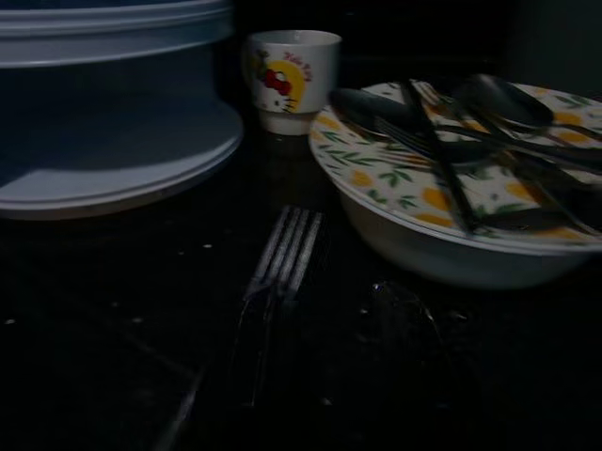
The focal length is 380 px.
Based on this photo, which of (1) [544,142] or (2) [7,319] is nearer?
(2) [7,319]

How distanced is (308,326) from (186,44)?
7.32 inches

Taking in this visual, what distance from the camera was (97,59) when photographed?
200 millimetres

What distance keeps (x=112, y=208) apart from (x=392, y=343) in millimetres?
214

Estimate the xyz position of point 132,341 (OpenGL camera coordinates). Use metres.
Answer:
(-0.074, -0.051, -0.163)

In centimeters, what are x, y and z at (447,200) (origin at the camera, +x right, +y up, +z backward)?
(6.6, 1.0, -17.6)

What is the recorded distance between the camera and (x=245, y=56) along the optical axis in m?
0.336

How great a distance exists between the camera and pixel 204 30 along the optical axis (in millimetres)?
244

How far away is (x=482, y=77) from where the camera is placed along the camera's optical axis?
26.2cm

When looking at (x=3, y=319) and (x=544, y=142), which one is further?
(x=544, y=142)

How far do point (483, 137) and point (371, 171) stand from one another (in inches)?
2.57

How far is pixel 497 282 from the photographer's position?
171 mm

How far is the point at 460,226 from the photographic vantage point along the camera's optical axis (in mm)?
153

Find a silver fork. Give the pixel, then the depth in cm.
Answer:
(283,251), 18.9 cm

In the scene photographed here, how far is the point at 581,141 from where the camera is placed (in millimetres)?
221

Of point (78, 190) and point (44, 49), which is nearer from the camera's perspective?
point (44, 49)

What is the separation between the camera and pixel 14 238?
220 millimetres

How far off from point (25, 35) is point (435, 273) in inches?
8.86
